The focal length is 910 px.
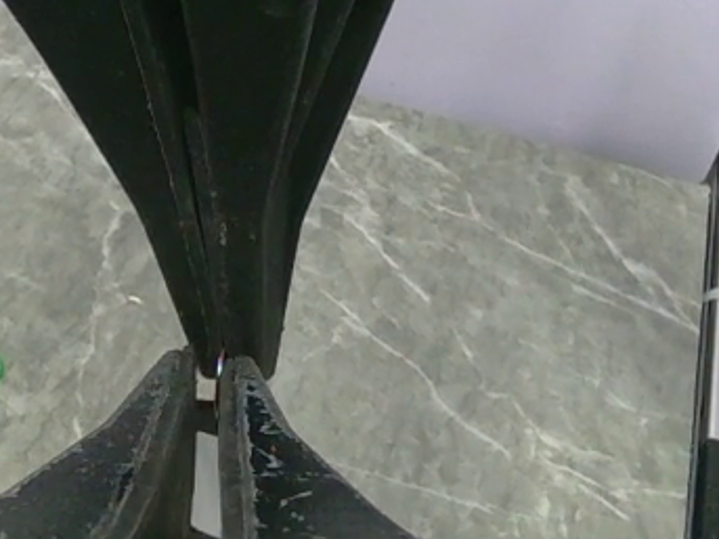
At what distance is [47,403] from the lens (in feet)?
1.335

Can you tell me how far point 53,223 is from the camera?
50.5cm

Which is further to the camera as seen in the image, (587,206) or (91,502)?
(587,206)

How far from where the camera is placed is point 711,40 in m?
0.609

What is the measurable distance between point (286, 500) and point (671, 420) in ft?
1.322

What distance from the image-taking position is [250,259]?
13.2 cm

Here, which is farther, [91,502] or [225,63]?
[225,63]

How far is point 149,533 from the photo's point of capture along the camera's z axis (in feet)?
0.279

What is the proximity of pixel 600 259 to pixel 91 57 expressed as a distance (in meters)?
0.470

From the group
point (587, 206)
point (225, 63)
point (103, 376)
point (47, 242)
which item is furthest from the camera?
point (587, 206)

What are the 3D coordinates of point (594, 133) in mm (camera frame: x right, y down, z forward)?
(164, -97, 671)

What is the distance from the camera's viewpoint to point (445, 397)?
0.446 m

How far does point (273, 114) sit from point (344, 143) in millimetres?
494

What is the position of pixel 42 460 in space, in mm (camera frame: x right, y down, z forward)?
(-139, 84, 383)

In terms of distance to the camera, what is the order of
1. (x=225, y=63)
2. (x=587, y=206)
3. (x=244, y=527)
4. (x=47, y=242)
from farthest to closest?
(x=587, y=206), (x=47, y=242), (x=225, y=63), (x=244, y=527)

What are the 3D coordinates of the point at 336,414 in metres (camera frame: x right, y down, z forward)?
(-0.012, 0.068, 0.427)

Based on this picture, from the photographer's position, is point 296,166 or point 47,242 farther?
point 47,242

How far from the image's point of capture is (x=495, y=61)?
2.159ft

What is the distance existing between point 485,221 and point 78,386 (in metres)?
0.264

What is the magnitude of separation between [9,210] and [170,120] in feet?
1.418

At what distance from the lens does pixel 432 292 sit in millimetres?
502

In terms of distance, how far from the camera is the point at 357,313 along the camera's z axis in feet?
1.582

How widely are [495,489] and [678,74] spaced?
1.149ft
